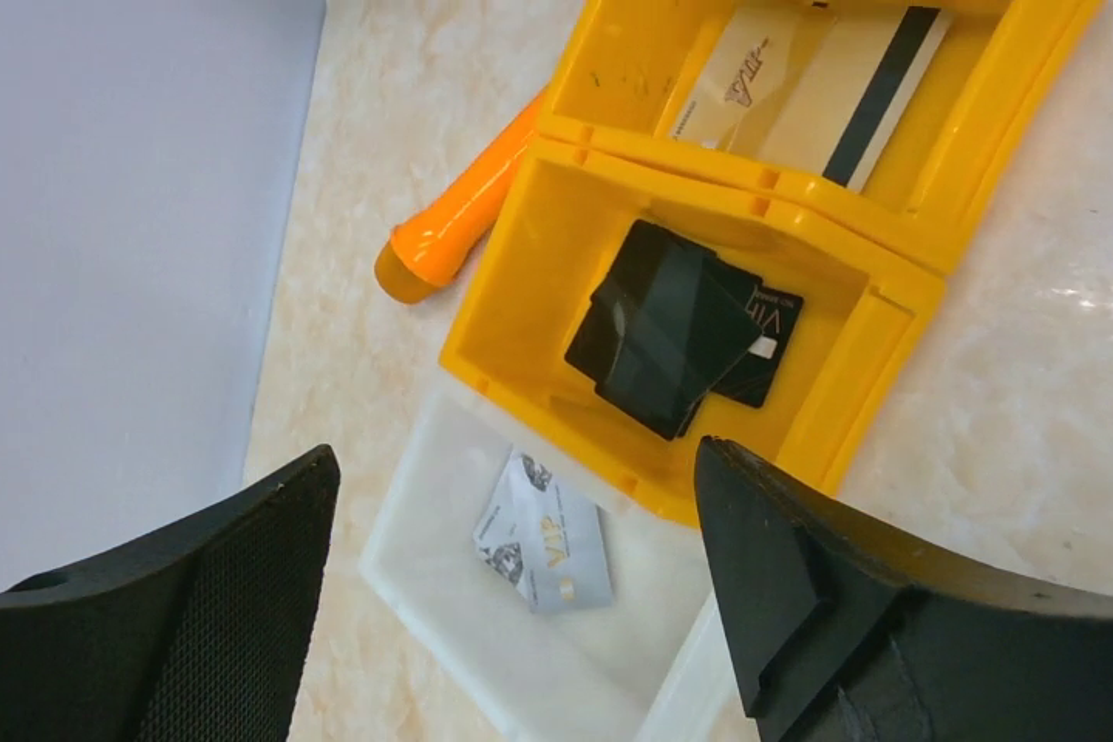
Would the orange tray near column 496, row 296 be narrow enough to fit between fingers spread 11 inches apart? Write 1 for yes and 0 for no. 1
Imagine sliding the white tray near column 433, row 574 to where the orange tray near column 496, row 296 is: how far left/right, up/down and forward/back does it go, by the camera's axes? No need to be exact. Right: 1 inch, up: 6 inches and back: 1 inch.
